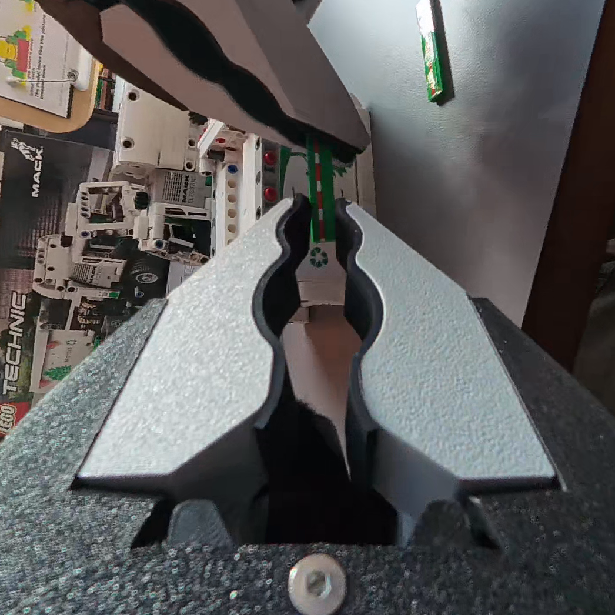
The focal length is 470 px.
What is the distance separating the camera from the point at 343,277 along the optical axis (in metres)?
0.198

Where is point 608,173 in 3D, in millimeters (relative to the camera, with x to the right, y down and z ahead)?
(93, -42, 137)

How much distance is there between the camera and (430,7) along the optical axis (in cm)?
18.0

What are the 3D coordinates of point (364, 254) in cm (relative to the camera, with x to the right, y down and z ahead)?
(1.4, -1.4, 10.9)

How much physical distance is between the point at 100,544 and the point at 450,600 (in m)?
0.040

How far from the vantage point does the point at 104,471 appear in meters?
0.069

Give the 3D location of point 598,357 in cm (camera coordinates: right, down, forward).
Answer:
(18.8, 2.8, 30.1)

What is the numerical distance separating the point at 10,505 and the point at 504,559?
0.199ft

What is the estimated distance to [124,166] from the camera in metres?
0.324

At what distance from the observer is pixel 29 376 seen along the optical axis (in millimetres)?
578

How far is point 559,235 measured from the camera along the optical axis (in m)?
0.139

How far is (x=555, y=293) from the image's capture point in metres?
0.145

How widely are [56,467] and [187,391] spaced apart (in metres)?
0.020

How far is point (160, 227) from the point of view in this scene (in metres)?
0.317

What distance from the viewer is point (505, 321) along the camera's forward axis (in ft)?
0.297
